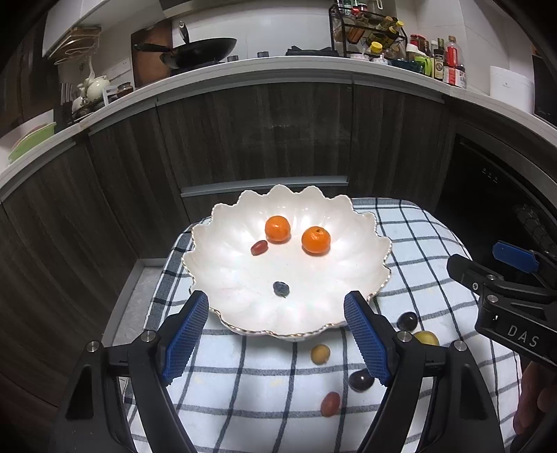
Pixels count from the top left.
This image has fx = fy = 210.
> farther from camera: the checked cloth @ x=243, y=390 or the red grape @ x=330, y=403?
The checked cloth
> How far from the camera would you say the white scalloped bowl @ x=222, y=264 is?
0.324 meters
> Would you say the surface at x=323, y=404 sits under 0.08 meters away from the camera?
Nope
> Find which of the white counter @ x=278, y=68 and the blueberry @ x=280, y=289 lies farther from the camera.
The white counter
> Of the two, the surface at x=205, y=272 and the surface at x=224, y=341, which is closest to the camera?
The surface at x=224, y=341
> whether the surface at x=417, y=291 is farther from the viewer than the surface at x=383, y=114
Nope
